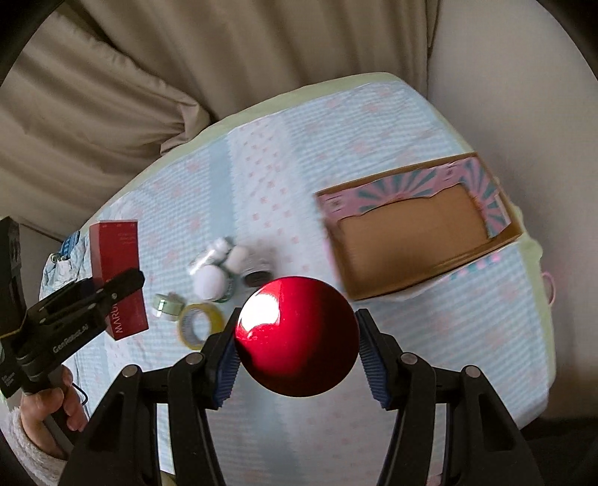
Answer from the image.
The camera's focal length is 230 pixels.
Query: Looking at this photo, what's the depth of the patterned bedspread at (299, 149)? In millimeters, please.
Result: 503
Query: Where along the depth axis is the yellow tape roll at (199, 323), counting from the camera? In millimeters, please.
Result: 433
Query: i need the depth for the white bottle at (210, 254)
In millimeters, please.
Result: 444
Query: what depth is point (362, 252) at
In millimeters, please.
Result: 390
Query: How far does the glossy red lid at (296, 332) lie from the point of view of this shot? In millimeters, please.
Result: 89
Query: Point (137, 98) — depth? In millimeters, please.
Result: 447
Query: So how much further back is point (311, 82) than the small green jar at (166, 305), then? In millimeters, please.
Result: 227
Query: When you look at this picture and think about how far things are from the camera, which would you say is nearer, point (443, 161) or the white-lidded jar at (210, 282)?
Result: point (443, 161)
